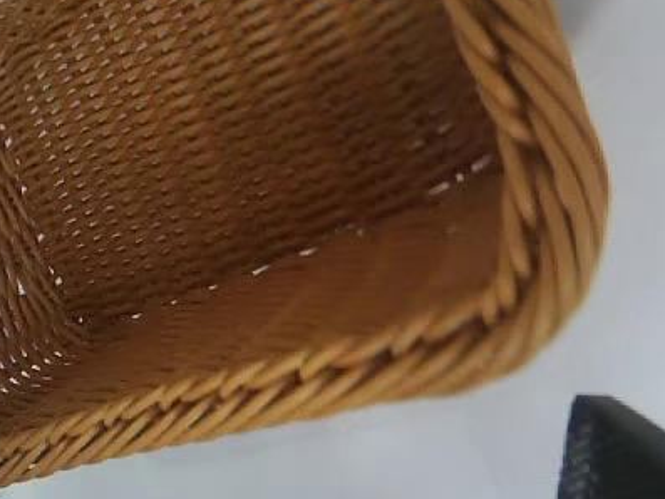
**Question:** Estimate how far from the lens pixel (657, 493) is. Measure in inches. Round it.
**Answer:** 4 inches

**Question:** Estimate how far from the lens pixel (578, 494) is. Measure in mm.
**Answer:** 118 millimetres

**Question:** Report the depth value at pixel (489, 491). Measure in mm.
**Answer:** 287 millimetres

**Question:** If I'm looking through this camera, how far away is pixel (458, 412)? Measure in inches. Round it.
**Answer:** 11 inches

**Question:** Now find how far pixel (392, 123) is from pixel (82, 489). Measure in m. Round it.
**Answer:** 0.26 metres

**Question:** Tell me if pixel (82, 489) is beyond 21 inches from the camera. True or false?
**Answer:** False

